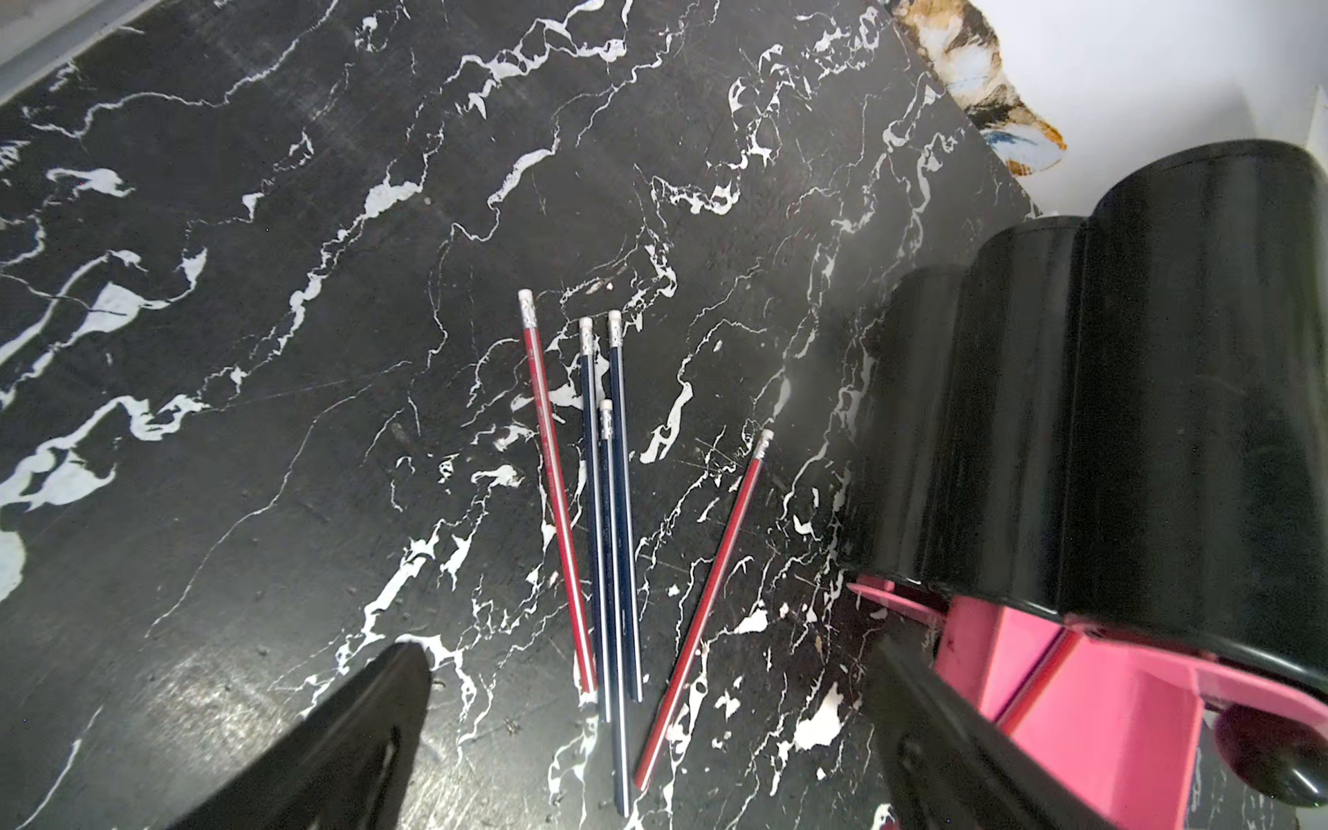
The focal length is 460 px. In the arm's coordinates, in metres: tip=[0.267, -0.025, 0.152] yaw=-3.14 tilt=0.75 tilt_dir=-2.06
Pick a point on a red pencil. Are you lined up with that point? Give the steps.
Red pencil: at (523, 295)
Going straight down, the gripper lands at: (531, 570)
Error right in the picture ≈ -0.011 m
Error up in the picture ≈ 0.126 m
Picture right, in the arm's axes = (cos(yaw), sin(yaw)) = (cos(-3.14), sin(-3.14)) = (-1.000, -0.002)
Picture up, in the arm's axes = (-sin(yaw), cos(yaw)) = (0.002, -1.000)
Move = error right · picture right + error up · picture up = -0.011 · (-1.000, -0.002) + 0.126 · (0.002, -1.000) = (0.011, -0.126) m
Goal = tip + move = (0.267, -0.025) + (0.011, -0.126) = (0.278, -0.151) m
Length of the move = √(0.011² + (-0.126)²) = 0.126 m
Lined up (within 0.02 m)? 0.126 ≥ 0.02, so no
